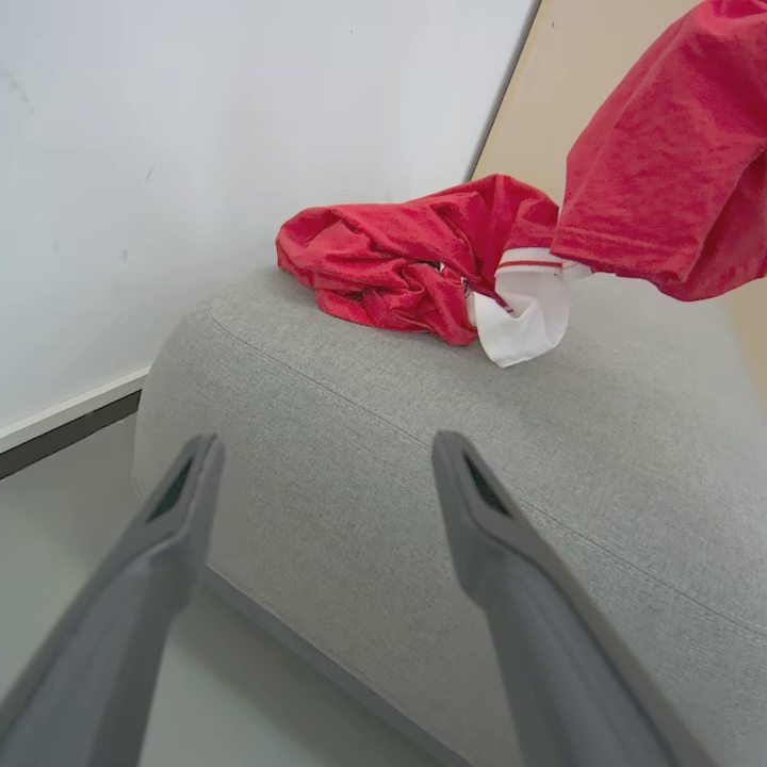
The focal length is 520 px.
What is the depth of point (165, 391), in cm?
44.7
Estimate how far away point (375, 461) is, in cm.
36.8
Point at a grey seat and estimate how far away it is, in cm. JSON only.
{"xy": [616, 427], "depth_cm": 38.7}
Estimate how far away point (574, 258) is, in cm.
35.0
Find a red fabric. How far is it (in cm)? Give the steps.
Pixel: (364, 251)
Endpoints: (411, 202), (435, 334)
Apparent size = √((435 - 411)² + (334 - 202)²) = 134 px
Real size ≈ 11.3 cm
Distance from the camera = focal length × real size / apparent size = 520 × 11.3 / 134 = 43.9 cm
